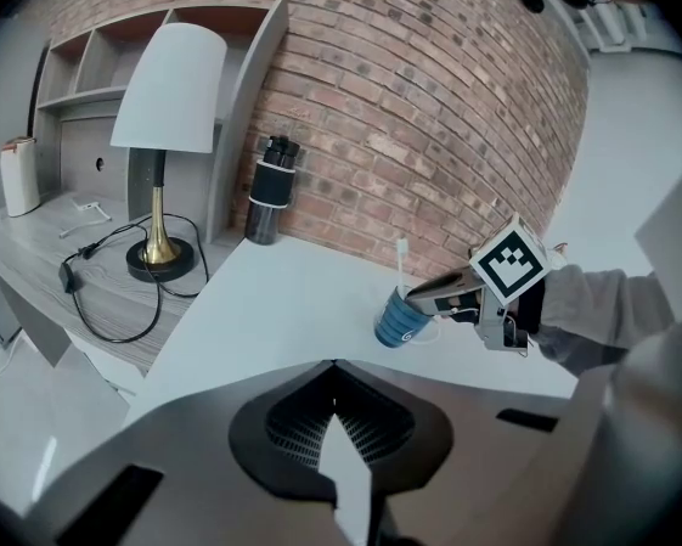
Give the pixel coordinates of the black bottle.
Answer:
(271, 191)
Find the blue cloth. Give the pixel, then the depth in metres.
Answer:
Not found
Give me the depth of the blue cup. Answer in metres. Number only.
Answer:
0.266
